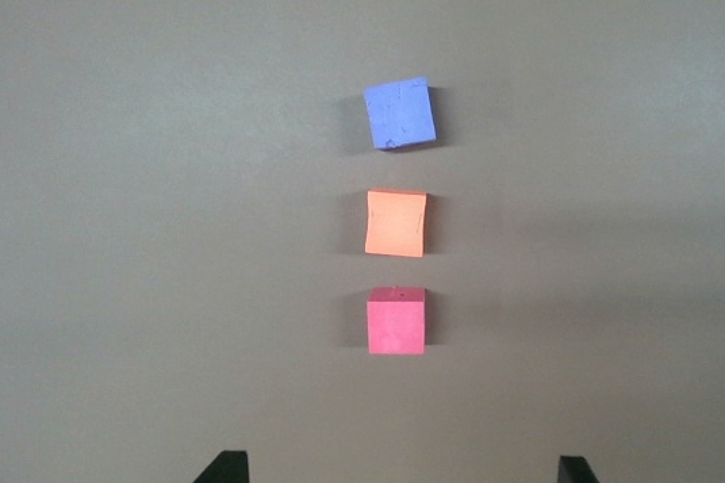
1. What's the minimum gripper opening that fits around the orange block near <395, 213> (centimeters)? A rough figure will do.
5
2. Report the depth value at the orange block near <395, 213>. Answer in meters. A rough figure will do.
0.53
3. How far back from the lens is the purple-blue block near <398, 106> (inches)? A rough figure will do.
20
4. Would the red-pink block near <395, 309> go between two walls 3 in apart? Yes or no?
Yes
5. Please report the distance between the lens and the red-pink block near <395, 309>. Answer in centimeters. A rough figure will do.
55
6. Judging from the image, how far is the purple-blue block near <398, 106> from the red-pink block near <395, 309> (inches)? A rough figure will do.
8
